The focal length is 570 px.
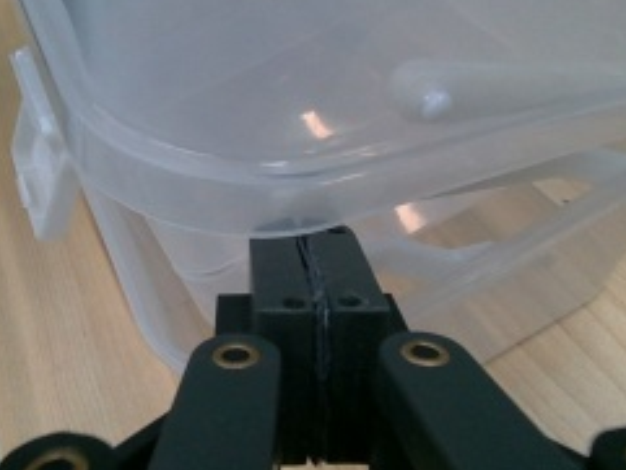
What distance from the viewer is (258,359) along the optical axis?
0.070 m

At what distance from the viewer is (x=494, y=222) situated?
0.274 m

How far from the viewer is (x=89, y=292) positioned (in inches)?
10.74

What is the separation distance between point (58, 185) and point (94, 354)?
8.4 cm

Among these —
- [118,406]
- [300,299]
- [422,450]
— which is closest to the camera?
[422,450]

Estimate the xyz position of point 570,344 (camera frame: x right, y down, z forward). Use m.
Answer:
(0.101, 0.043, 0.237)

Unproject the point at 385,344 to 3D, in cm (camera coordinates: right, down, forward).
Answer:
(0.9, 1.4, 7.4)

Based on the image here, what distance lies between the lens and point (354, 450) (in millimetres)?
83

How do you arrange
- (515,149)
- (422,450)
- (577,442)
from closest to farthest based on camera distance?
(422,450)
(515,149)
(577,442)

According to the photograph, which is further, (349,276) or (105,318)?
(105,318)

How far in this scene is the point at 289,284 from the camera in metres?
0.086

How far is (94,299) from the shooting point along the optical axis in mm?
270

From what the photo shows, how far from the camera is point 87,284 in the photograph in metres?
0.275

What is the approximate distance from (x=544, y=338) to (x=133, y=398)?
172 millimetres

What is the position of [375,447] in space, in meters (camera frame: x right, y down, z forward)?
(0.008, 0.029, 0.078)

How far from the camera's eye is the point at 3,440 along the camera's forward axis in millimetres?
234

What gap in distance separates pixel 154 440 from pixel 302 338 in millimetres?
25

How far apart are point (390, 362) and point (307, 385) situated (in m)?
0.016

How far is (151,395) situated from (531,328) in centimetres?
15.8

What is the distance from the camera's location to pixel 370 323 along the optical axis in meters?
0.080

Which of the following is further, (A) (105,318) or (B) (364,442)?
(A) (105,318)

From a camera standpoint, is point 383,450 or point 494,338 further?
point 494,338

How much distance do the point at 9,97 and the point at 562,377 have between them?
372 mm
